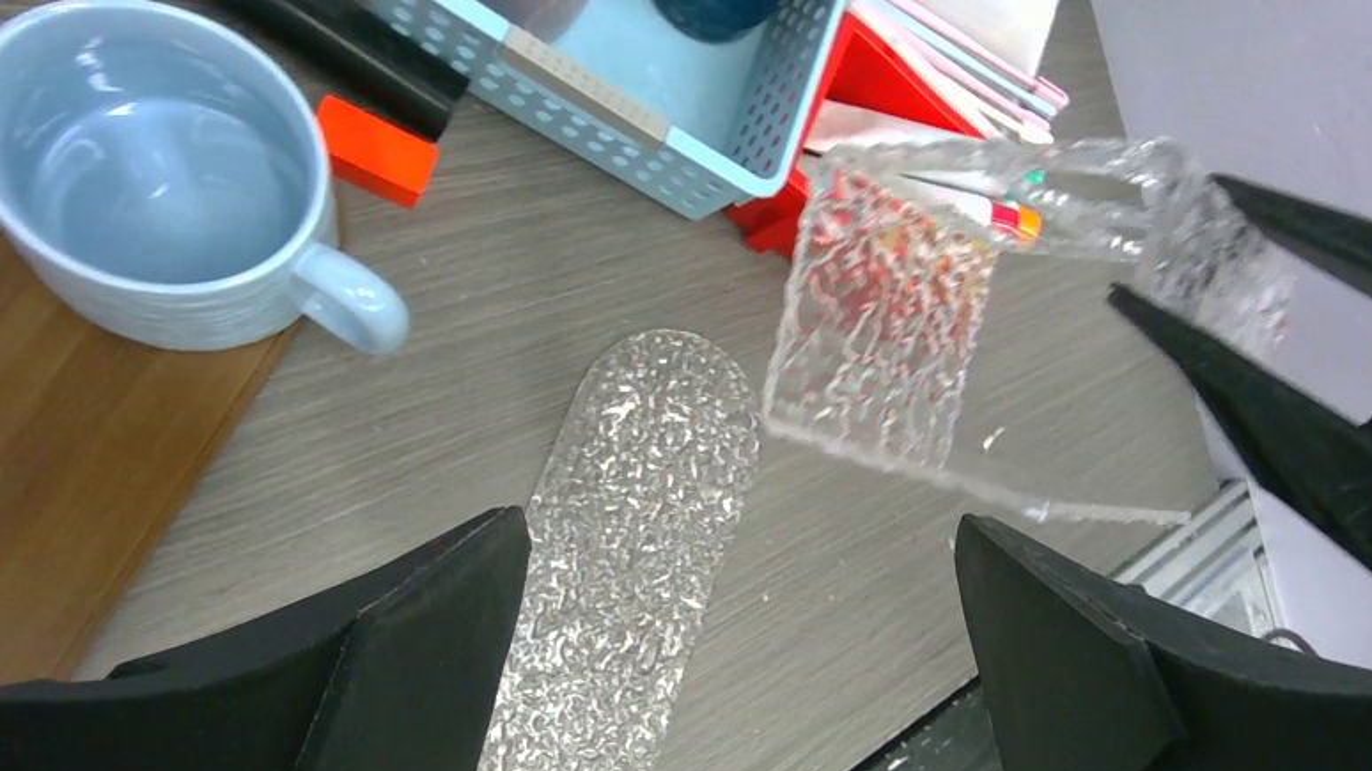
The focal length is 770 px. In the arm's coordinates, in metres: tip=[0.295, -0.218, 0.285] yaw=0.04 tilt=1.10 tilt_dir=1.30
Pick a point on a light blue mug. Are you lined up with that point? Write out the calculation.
Light blue mug: pixel (169, 225)
Where the gripper would land if lowered vertically: (460, 531)
Offset right in the picture ≈ -0.124 m
Offset up in the picture ≈ 0.118 m
Picture right, in the arm's axes = (cos(yaw), sin(yaw)) = (cos(0.04), sin(0.04)) = (0.999, 0.040)
Picture up, in the arm's axes = (-sin(yaw), cos(yaw)) = (-0.040, 0.999)
Move = offset right × picture right + offset up × picture up = -0.124 × (0.999, 0.040) + 0.118 × (-0.040, 0.999) = (-0.129, 0.113) m
New position = tip + move = (0.295, -0.218) + (-0.129, 0.113) = (0.166, -0.105) m
Distance to move = √((-0.129)² + 0.113²) = 0.171 m
Lined up (within 0.02 m)? 0.171 ≥ 0.02, so no
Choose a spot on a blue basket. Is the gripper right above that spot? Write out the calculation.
Blue basket: pixel (702, 110)
Where the gripper would land if lowered vertically: (460, 531)
Offset right in the picture ≈ 0.121 m
Offset up in the picture ≈ 0.251 m
Picture right, in the arm's axes = (cos(yaw), sin(yaw)) = (cos(0.04), sin(0.04)) = (0.999, 0.040)
Picture up, in the arm's axes = (-sin(yaw), cos(yaw)) = (-0.040, 0.999)
Move = offset right × picture right + offset up × picture up = 0.121 × (0.999, 0.040) + 0.251 × (-0.040, 0.999) = (0.111, 0.256) m
New position = tip + move = (0.295, -0.218) + (0.111, 0.256) = (0.406, 0.038) m
Distance to move = √(0.111² + 0.256²) = 0.279 m
Lined up (within 0.02 m)? 0.279 ≥ 0.02, so no
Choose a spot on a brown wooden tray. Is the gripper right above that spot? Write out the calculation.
Brown wooden tray: pixel (123, 408)
Where the gripper would land if lowered vertically: (460, 531)
Offset right in the picture ≈ -0.132 m
Offset up in the picture ≈ 0.044 m
Picture right, in the arm's axes = (cos(yaw), sin(yaw)) = (cos(0.04), sin(0.04)) = (0.999, 0.040)
Picture up, in the arm's axes = (-sin(yaw), cos(yaw)) = (-0.040, 0.999)
Move = offset right × picture right + offset up × picture up = -0.132 × (0.999, 0.040) + 0.044 × (-0.040, 0.999) = (-0.134, 0.039) m
New position = tip + move = (0.295, -0.218) + (-0.134, 0.039) = (0.161, -0.179) m
Distance to move = √((-0.134)² + 0.039²) = 0.140 m
Lined up (within 0.02 m)? 0.140 ≥ 0.02, so no
